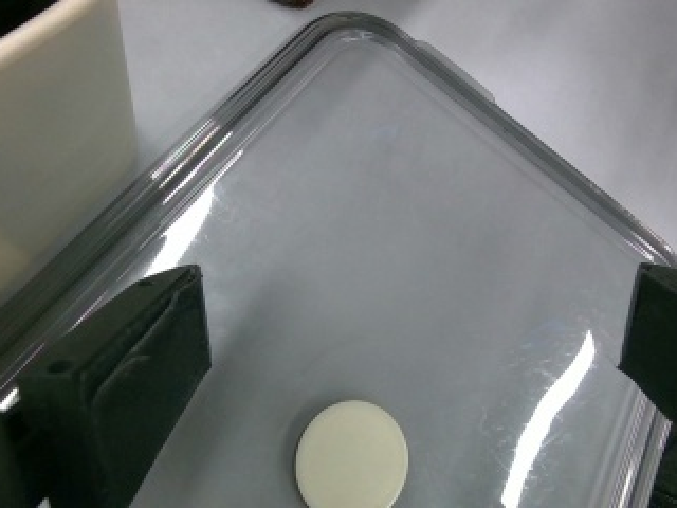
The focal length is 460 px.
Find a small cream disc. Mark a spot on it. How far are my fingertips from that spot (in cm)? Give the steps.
Where the fingertips would meet: pixel (409, 284), depth ≈ 11.4 cm
Small cream disc: pixel (352, 447), depth ≈ 13.9 cm
Forward = object depth - fingertip depth = 13.9 - 11.4 = 2.5 cm
Right of the fingertips ≈ -1.5 cm
Down from the fingertips ≈ 5.1 cm
Total distance = √(forward² + right² + down²) = √(2.5² + (-1.5)² + 5.1²) = 5.9 cm
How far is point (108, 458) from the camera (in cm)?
6.1
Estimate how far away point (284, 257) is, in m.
0.153
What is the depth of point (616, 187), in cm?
21.3
